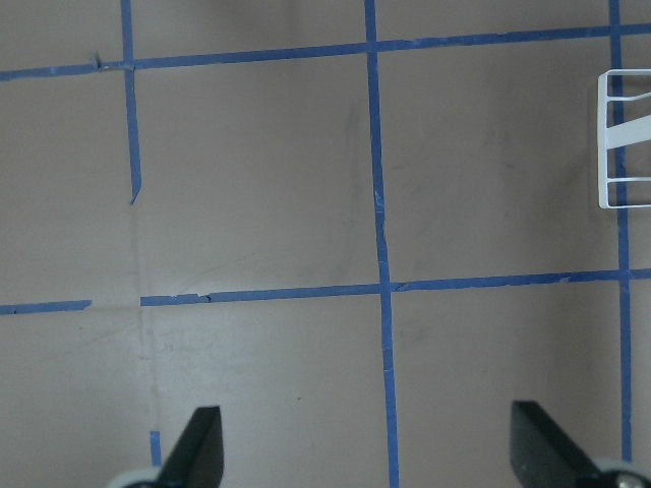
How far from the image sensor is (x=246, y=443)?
19.43 inches

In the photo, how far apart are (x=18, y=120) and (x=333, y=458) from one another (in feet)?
1.56

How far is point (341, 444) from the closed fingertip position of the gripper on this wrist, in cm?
36.3

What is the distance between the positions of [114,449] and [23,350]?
0.14 m

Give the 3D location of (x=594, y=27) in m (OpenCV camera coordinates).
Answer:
(0.261, -0.211, 0.460)

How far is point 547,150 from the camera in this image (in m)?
0.47

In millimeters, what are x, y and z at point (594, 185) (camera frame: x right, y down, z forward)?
(265, -58, 468)

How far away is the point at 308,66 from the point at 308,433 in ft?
1.23

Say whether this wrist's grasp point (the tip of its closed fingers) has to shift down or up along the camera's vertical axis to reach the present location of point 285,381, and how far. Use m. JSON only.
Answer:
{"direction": "down", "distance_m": 0.085}

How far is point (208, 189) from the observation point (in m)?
0.48

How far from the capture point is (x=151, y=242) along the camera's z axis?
485 mm

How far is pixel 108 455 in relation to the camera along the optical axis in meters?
0.50

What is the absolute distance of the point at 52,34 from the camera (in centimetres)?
47.6

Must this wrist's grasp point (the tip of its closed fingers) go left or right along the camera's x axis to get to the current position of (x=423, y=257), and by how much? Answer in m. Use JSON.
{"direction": "right", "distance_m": 0.085}

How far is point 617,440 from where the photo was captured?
482mm

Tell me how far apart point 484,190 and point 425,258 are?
0.294 ft

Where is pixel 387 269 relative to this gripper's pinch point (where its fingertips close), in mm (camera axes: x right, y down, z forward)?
(48, -31, 319)

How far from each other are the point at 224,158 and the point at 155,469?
33.4cm

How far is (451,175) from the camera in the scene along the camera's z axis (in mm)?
472

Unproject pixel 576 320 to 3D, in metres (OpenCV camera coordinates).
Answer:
(0.251, 0.077, 0.477)

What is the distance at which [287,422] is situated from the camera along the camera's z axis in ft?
1.61

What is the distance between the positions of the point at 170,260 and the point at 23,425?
239mm
